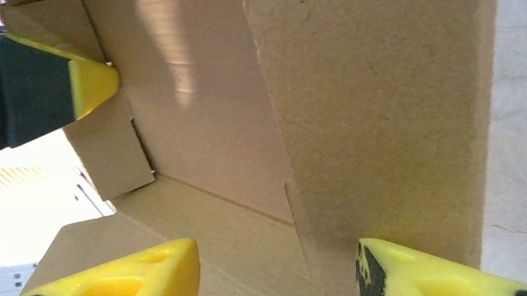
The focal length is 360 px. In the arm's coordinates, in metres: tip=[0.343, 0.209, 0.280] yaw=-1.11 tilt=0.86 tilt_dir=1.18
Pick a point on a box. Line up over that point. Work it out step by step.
Box: pixel (331, 137)
Spot straight below the gripper: (469, 198)
Offset right in the image ~ 0.018 m, after correcting for the viewing angle (in raw pixels, the point is left of the landing spot)
Offset up in the image ~ 0.030 m
Image right, in the arm's axes = (cos(yaw), sin(yaw)) = (cos(-1.11), sin(-1.11)) = (0.445, -0.896)
Image up, in the arm's axes = (-sin(yaw), cos(yaw)) = (0.896, 0.445)
Move = offset right * image right + offset up * image up = 0.018 * (0.445, -0.896) + 0.030 * (0.896, 0.445) = (0.035, -0.003) m
Goal = tip + move = (0.343, 0.209) + (0.035, -0.003) = (0.378, 0.206) m
Length of the move = sqrt(0.035**2 + (-0.003)**2) = 0.035 m
Lined up to begin with (within 0.02 m)? 0.035 >= 0.02, so no
